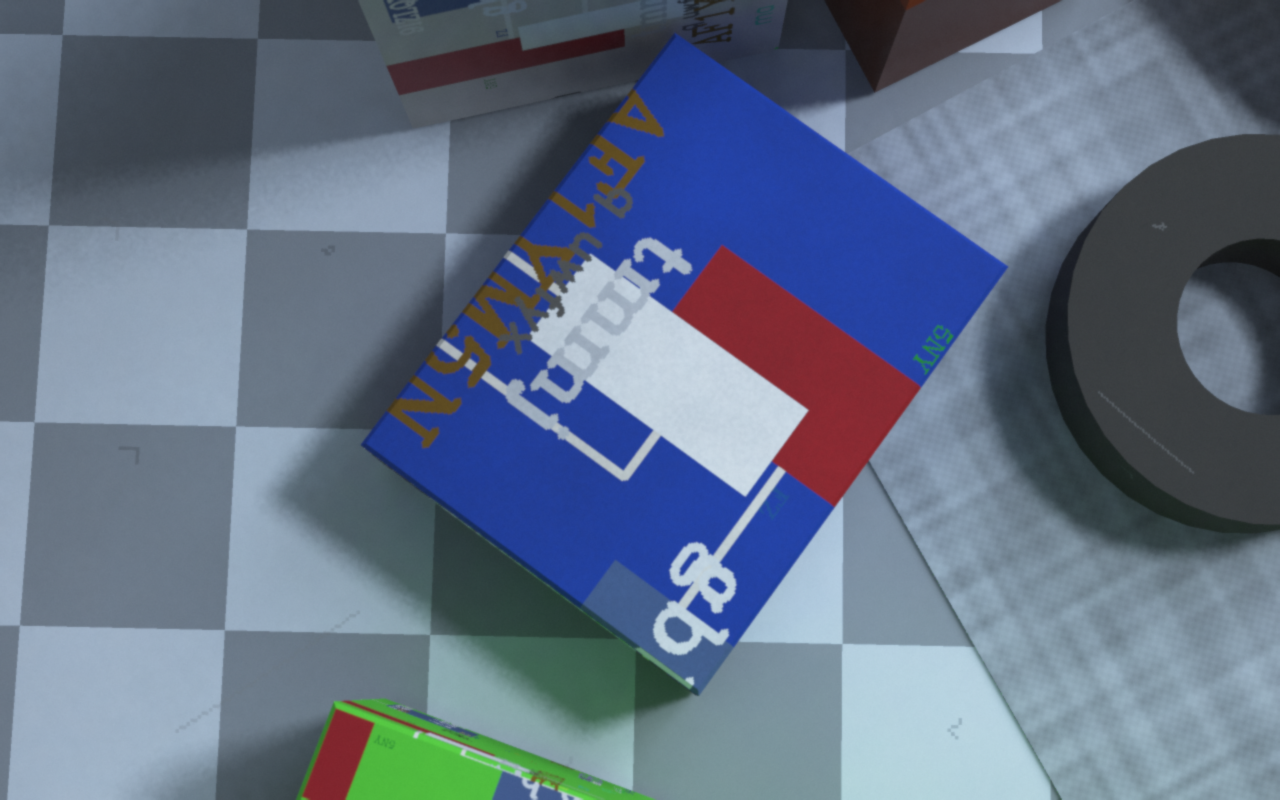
Q1. How far back from the lens is the box near <684, 362>?
A1. It's 31.8 cm away.

Q2. What's the range from the camera to the spot at <363, 26>?
A2. It's 35.9 cm away.

Q3. How far away does the spot at <528, 281> sit from the point where this was shot?
A3. Maybe 32.1 cm.

